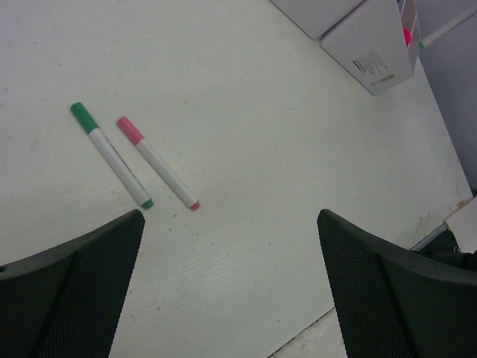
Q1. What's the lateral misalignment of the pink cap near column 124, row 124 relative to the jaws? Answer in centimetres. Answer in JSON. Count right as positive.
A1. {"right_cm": -11.2}

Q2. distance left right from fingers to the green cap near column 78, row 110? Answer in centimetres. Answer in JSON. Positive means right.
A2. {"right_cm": -14.9}

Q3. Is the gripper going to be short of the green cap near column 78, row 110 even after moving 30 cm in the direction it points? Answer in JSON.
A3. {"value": false}

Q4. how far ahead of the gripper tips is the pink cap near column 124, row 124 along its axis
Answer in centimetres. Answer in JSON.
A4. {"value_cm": 16.0}

